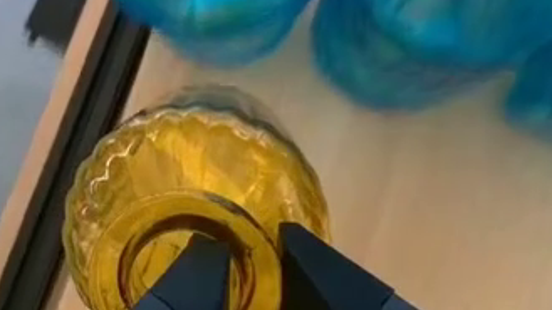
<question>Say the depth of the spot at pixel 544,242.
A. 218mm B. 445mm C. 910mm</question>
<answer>A</answer>
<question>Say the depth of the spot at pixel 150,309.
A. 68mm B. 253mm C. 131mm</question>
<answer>A</answer>
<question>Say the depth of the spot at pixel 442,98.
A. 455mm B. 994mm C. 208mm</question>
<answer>C</answer>
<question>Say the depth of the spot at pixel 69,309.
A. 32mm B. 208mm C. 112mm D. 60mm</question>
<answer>B</answer>
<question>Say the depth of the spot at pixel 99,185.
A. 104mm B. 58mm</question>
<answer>A</answer>
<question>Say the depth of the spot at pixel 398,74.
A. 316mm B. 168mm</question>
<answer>B</answer>
